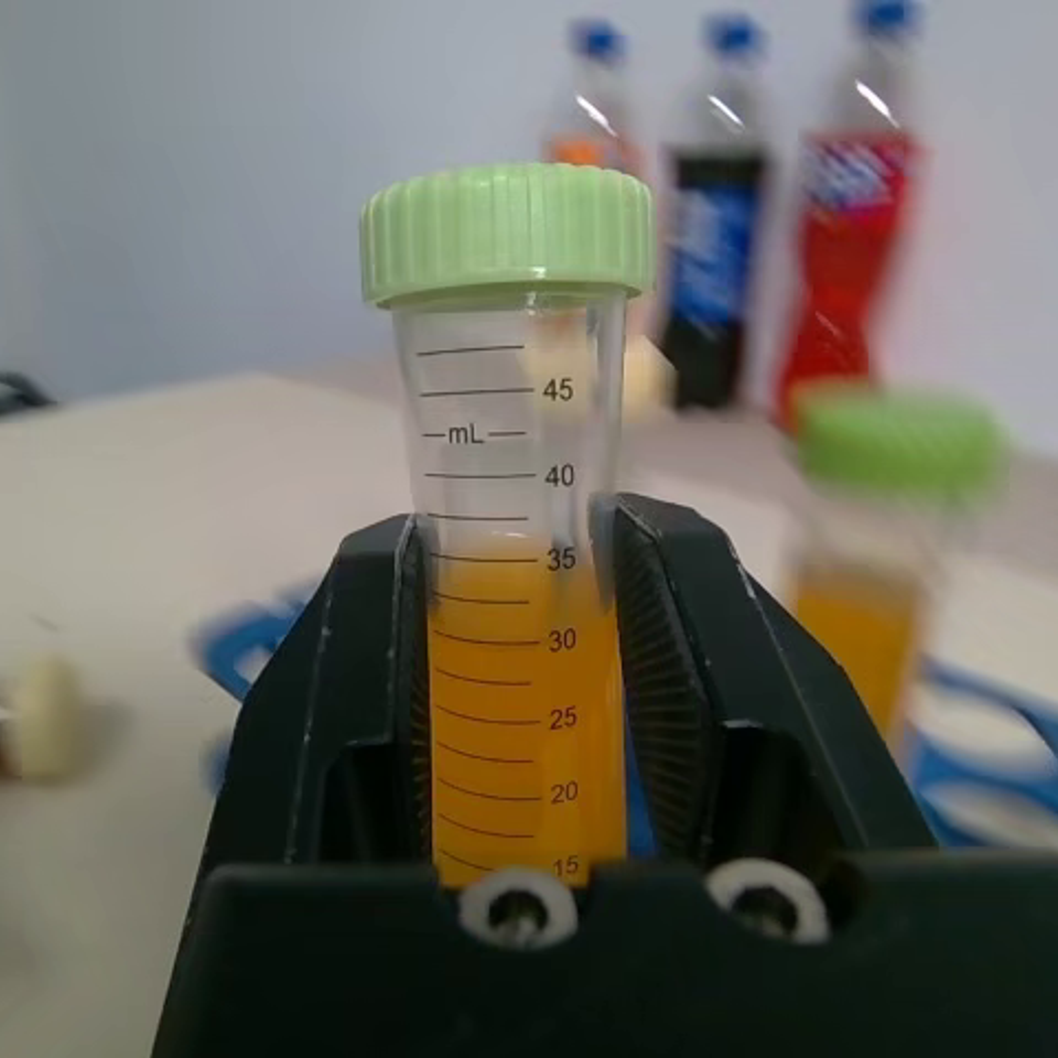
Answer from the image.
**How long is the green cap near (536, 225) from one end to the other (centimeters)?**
3.2 centimeters

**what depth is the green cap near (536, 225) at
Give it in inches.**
3.3 inches

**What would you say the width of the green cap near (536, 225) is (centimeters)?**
1.2 centimeters

